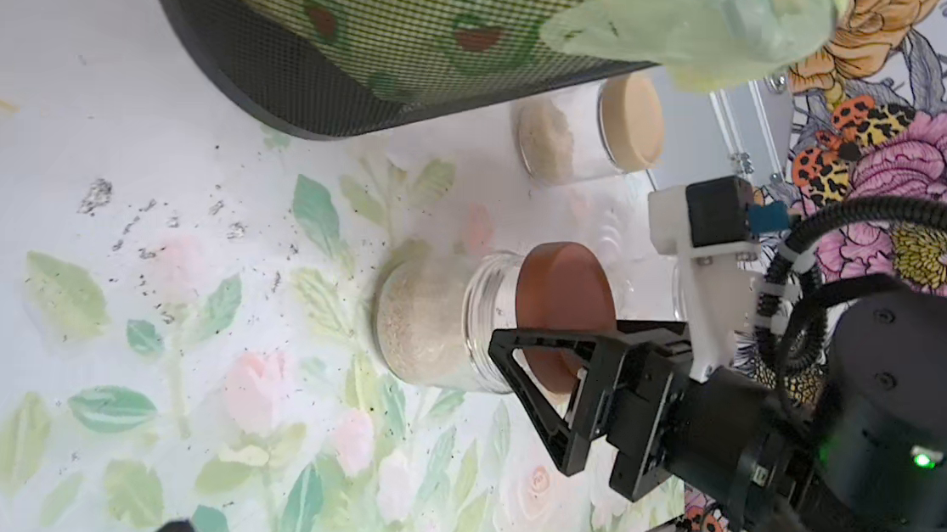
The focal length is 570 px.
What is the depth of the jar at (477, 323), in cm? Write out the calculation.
Actual span ≈ 14.9 cm
Edges: (376, 336), (614, 306)
Apparent span = √((614 - 376)² + (336 - 306)²) = 240 px
Distance = focal length · actual span / apparent span = 570 · 14.9 / 240 = 35.4 cm
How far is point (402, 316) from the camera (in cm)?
35.5
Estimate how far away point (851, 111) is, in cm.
79.4
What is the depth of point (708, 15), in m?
0.157
